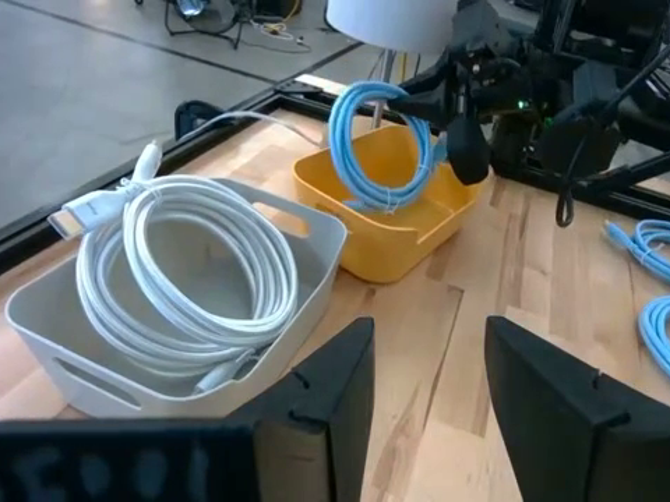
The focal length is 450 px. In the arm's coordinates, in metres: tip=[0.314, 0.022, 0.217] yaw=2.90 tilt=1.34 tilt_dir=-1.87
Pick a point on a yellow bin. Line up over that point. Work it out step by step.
Yellow bin: pixel (390, 209)
Spot straight below the gripper: below the picture
Offset right in the picture ≈ 0.018 m
Offset up in the picture ≈ 0.324 m
Picture right, in the arm's axes = (cos(yaw), sin(yaw)) = (cos(2.90), sin(2.90)) = (-0.971, 0.239)
Picture up, in the arm's axes = (-sin(yaw), cos(yaw)) = (-0.239, -0.971)
Move = offset right · picture right + offset up · picture up = 0.018 · (-0.971, 0.239) + 0.324 · (-0.239, -0.971) = (-0.095, -0.310) m
New position = tip + move = (0.314, 0.022) + (-0.095, -0.310) = (0.219, -0.288) m
Distance to move = √((-0.095)² + (-0.310)²) = 0.324 m
Lined up before moving (within 0.02 m)? 0.324 ≥ 0.02, so no
